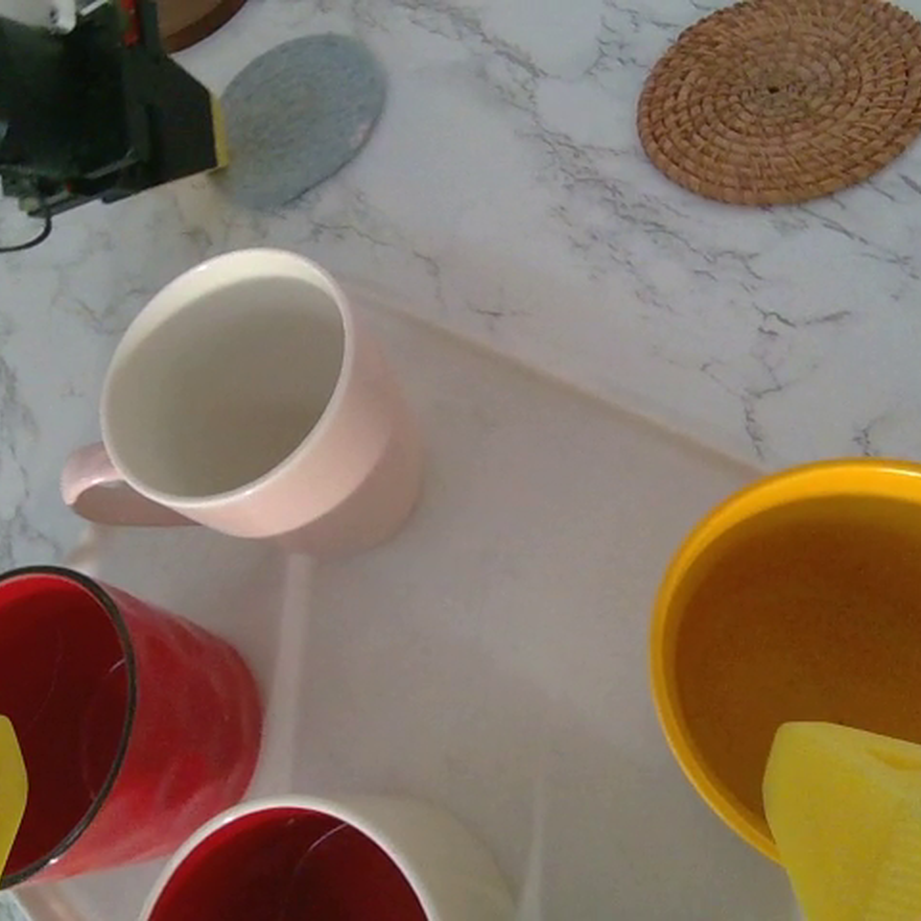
Prompt: Which side of the yellow cup near x=843, y=634, left or right in the camera view, faces away from the pink cup near x=246, y=392?
Response: right

Prompt: Reading the picture upward from its lower edge, which comes last, the pink cup near x=246, y=392 or the yellow cup near x=843, y=634?
Response: the pink cup

Prompt: If the photo were mistakenly rotated 180 degrees and then flipped left-to-right, which side of centre would the pink cup near x=246, y=392 be on, left or right?
Response: left

